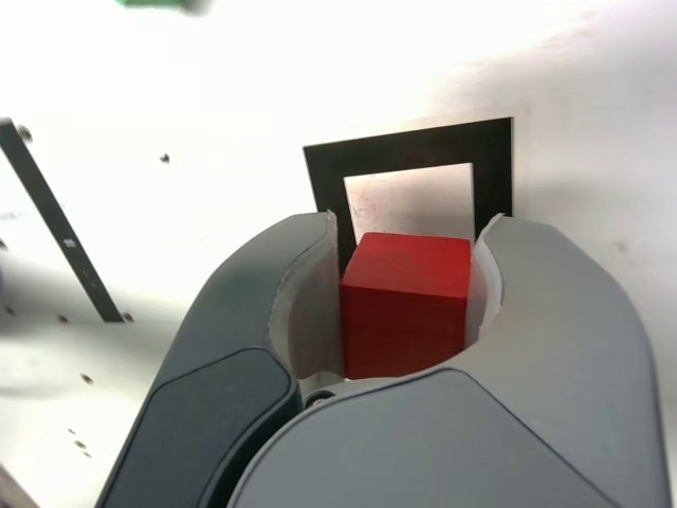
**Could you estimate how far the red cube at pixel 405,305 is from the camera in metres? Digits only.**
0.121

**Distance from camera: which is greater, the point at 440,121 or the point at 143,357?**
point at 143,357

**Quick check: how far is the red cube at pixel 405,305 from the point at 144,120 in metres? Digits only.**
0.178

**is the camera less than 0.22 metres away from the point at 517,86**
yes

**which of the point at 144,120 and the point at 517,109 does the camera see from farther away**
point at 144,120

**For this image, determine the depth of the point at 227,193. Give it in metres. Digits only.**
0.229

